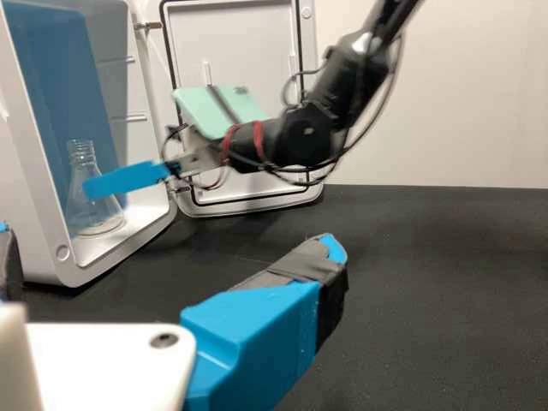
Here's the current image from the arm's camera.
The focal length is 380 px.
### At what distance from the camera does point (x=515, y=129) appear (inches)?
~27.1 inches.

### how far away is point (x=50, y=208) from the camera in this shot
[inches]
~17.5 inches.

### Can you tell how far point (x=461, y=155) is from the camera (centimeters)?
~73.1 centimeters.

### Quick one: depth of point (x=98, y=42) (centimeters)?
~61.3 centimeters.

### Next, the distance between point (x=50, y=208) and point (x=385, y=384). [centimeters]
~39.6 centimeters.

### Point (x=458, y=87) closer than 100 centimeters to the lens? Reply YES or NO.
YES.

